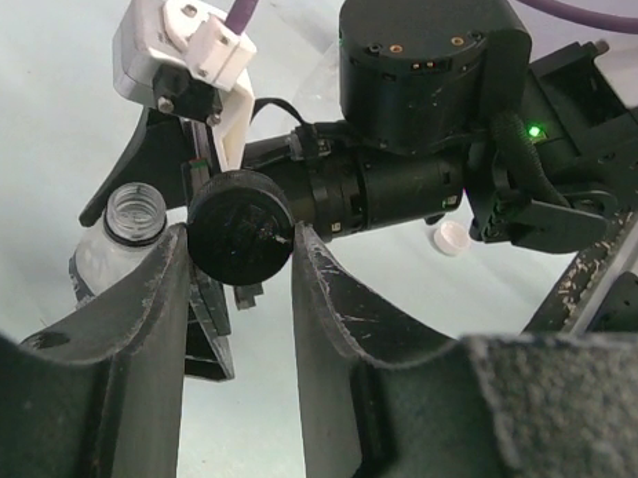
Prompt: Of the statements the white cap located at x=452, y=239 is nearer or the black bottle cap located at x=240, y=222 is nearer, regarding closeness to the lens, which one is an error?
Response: The white cap is nearer

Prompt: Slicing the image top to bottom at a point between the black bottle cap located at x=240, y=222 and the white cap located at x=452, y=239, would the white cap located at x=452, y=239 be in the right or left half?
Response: Right

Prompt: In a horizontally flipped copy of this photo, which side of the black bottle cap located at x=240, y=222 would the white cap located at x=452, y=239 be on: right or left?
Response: Left

